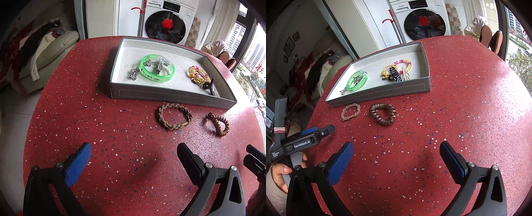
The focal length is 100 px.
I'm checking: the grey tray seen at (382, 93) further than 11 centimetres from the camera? Yes.
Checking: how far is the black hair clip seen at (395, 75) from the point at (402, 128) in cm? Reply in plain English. ~12.1 centimetres
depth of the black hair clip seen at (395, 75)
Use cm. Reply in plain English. It's roughly 21.8 centimetres from the lens.
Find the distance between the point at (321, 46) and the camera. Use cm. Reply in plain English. I'd say 103.0 centimetres.
